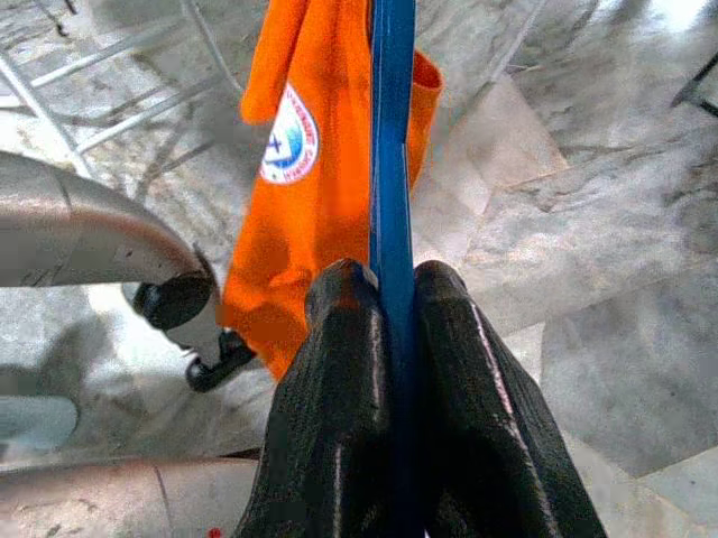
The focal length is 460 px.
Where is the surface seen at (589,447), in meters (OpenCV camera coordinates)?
(0.388, 0.310, 0.771)

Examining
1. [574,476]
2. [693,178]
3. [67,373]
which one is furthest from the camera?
[693,178]

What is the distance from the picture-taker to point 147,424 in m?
0.77

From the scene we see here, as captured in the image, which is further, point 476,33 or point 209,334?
point 476,33

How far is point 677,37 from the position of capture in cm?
114.3

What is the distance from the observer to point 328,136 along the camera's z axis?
1.004ft

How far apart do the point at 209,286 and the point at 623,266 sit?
2.621 feet

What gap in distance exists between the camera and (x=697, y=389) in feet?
2.66

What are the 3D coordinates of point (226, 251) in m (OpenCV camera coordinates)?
(-0.266, -0.027, 0.892)

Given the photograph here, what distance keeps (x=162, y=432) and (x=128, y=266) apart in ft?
1.64

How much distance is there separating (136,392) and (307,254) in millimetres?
583

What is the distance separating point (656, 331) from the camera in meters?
0.85

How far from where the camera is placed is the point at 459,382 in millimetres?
61

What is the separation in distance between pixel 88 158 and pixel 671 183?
49.60 inches

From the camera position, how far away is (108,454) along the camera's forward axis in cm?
75.4

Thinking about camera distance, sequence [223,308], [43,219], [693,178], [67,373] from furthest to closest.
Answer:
[693,178] → [67,373] → [223,308] → [43,219]

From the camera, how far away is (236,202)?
36.90 inches

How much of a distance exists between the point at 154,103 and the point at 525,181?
0.86m

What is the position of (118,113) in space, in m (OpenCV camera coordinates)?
(-0.555, -0.347, 1.027)

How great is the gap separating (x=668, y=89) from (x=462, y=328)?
131.2 centimetres

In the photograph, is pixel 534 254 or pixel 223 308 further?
pixel 534 254

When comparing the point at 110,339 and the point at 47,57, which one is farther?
the point at 47,57

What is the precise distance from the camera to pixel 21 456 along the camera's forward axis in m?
0.74
